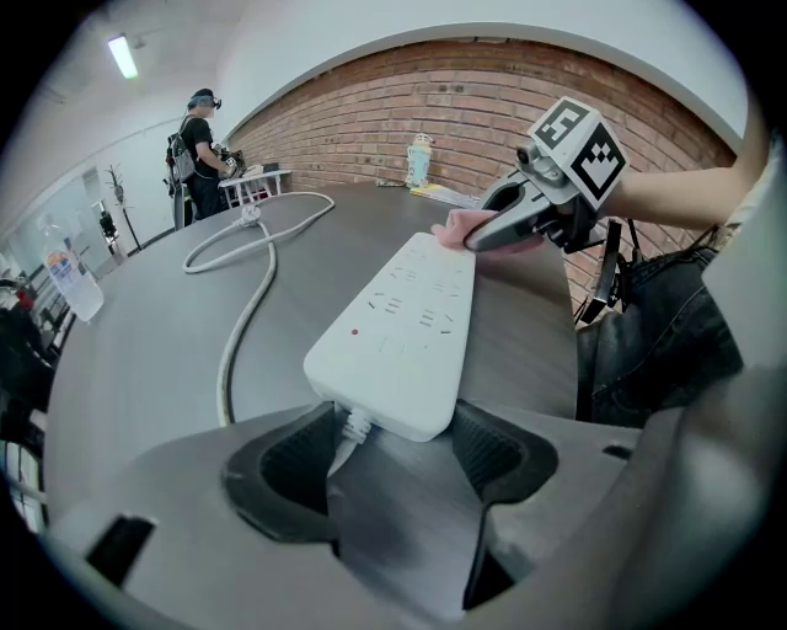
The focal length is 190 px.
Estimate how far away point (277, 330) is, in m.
0.14
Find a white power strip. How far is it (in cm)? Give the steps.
Position in the image: (401, 325)
Edges: (351, 302), (463, 358)
Span in pixels = √((463 - 351)² + (358 - 302)²) = 125 px
Actual span ≈ 8.6 cm
Distance from the camera = focal length × actual span / span in pixels = 190 × 8.6 / 125 = 13.1 cm
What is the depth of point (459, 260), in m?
0.19
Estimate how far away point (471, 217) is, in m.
0.19
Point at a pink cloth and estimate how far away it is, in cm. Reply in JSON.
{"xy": [456, 224], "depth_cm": 18.9}
